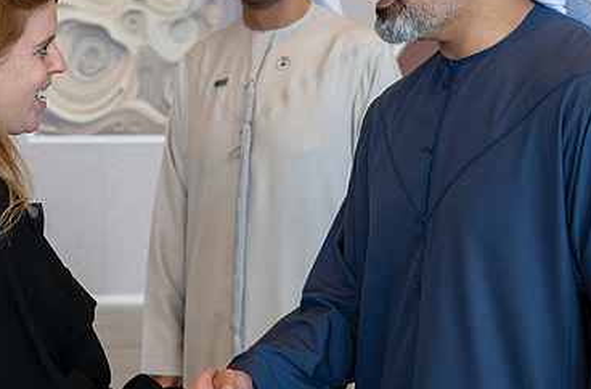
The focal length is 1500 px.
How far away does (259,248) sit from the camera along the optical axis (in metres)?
3.56

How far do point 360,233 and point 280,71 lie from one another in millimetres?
1113

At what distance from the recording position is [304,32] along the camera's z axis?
12.2 feet

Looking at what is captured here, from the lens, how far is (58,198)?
9.18 meters

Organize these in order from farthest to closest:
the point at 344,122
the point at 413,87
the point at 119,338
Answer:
1. the point at 119,338
2. the point at 344,122
3. the point at 413,87

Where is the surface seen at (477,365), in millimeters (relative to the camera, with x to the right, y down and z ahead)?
(265, 249, 2206)

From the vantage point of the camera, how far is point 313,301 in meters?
2.66

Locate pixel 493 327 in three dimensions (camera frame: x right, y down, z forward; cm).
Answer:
(29, 19, 220)

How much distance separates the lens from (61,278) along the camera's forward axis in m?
2.19

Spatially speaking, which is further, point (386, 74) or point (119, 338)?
point (119, 338)

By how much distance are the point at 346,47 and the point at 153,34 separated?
18.4 feet

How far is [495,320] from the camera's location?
2.21 m

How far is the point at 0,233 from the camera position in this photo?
2.09m

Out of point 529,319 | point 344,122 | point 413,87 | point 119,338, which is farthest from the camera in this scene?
point 119,338

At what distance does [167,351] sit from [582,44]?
174cm

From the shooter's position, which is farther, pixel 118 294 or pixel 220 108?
pixel 118 294

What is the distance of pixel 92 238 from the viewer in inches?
365

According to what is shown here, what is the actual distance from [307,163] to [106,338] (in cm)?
483

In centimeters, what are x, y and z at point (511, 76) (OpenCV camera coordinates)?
(33, -18, 232)

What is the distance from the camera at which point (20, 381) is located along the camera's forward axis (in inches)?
81.7

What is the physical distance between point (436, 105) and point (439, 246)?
277mm

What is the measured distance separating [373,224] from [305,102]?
1.16 metres

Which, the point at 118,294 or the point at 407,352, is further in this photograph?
the point at 118,294
